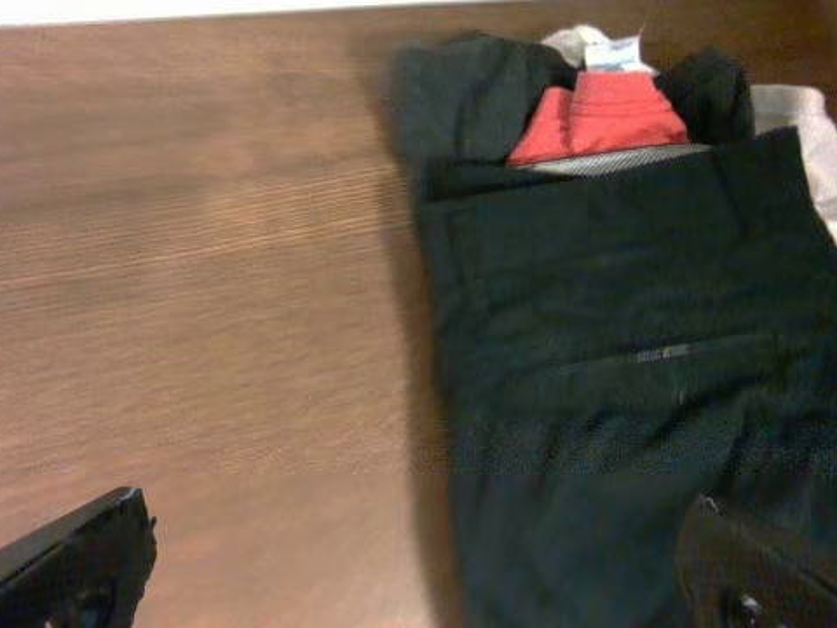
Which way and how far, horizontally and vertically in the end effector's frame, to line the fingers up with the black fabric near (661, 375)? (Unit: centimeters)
12.2 cm to the right, then 7.5 cm down
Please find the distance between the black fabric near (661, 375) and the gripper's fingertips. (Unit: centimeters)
22.5 cm
